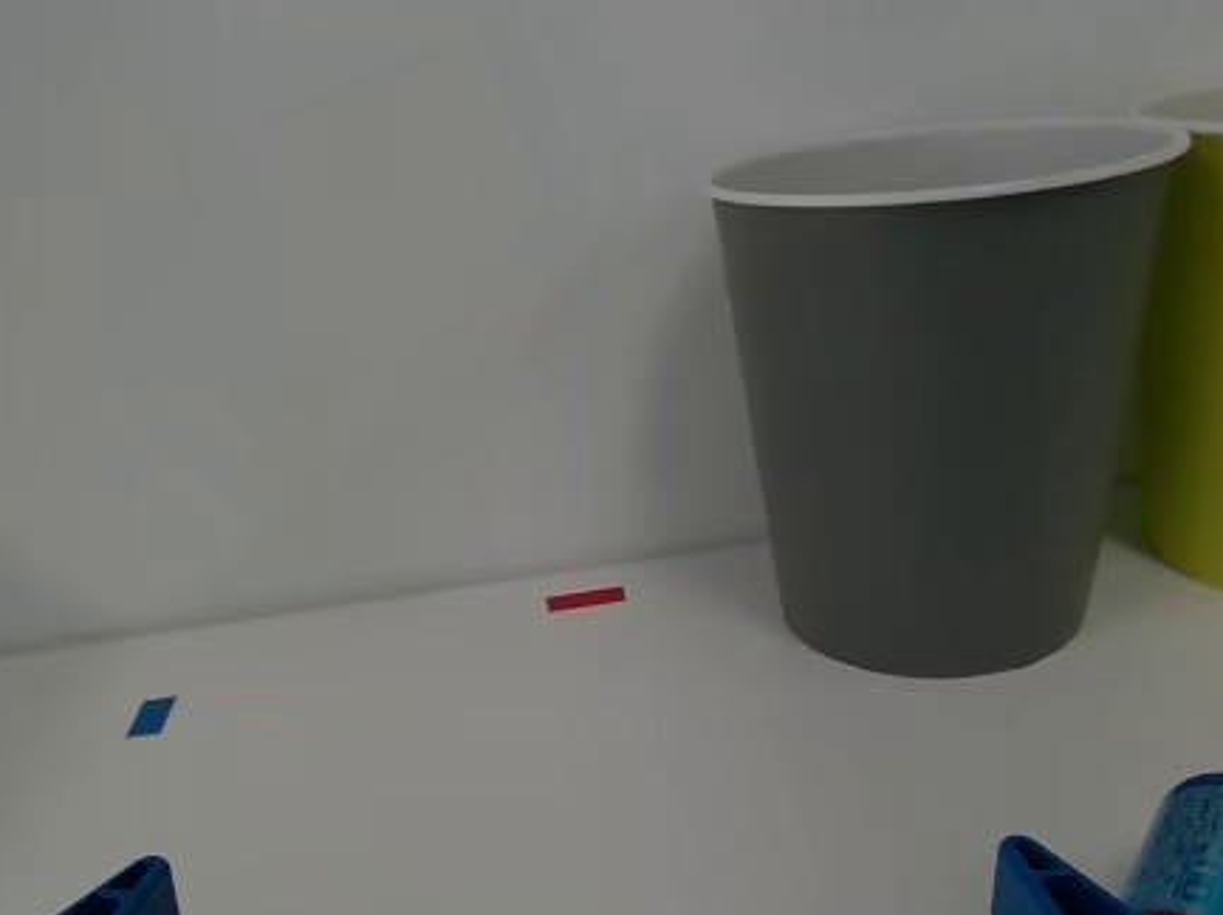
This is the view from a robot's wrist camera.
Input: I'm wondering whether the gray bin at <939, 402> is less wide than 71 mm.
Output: no
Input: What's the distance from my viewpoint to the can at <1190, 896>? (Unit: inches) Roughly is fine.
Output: 13 in
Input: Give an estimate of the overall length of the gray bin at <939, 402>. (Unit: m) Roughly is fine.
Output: 0.28 m
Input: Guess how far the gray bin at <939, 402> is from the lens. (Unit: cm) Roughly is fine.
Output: 46 cm
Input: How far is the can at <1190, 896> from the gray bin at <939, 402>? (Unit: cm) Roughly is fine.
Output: 22 cm
